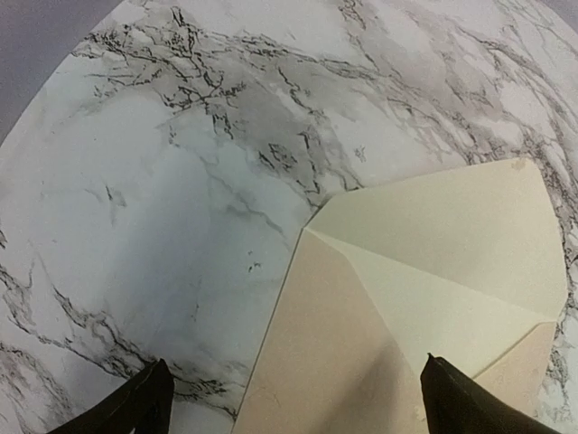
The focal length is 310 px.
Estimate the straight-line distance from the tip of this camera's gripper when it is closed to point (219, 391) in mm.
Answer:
34

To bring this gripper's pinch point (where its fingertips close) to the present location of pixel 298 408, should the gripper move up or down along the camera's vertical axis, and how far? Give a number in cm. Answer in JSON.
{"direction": "down", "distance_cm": 2.0}

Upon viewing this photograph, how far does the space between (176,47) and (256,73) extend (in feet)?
0.155

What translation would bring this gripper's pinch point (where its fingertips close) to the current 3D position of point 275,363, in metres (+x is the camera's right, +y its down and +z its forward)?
(-0.008, 0.001, 0.016)

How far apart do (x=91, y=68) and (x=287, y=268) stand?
0.148 metres

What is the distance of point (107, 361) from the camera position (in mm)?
100

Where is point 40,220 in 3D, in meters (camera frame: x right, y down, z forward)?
(-0.117, -0.001, 0.107)

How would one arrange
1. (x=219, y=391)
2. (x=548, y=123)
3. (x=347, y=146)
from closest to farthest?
1. (x=219, y=391)
2. (x=347, y=146)
3. (x=548, y=123)

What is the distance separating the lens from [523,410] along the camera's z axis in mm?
115

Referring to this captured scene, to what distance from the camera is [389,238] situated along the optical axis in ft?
0.410

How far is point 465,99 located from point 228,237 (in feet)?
0.498

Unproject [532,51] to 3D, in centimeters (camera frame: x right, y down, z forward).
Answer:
(20.6, -14.9, 17.9)

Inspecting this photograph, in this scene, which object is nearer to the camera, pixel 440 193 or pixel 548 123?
pixel 440 193

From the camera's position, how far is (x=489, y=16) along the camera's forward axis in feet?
0.586

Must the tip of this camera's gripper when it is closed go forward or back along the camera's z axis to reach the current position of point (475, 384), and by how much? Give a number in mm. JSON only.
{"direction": "back", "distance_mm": 25}

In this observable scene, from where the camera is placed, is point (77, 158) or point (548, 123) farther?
point (548, 123)

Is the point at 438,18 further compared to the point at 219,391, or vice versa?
the point at 438,18

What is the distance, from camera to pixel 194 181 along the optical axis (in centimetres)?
12.0

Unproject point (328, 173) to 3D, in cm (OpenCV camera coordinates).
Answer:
(1.4, -2.1, 12.7)

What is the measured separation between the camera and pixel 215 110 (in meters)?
0.128

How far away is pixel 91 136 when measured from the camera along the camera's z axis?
11.8 cm

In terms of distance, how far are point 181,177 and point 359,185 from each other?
0.075 m

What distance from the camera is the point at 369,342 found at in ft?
0.377

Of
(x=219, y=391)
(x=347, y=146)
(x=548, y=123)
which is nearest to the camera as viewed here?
(x=219, y=391)

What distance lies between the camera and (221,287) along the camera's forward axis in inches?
4.44

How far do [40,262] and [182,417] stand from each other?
92 millimetres

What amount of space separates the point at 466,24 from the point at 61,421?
13.42 inches
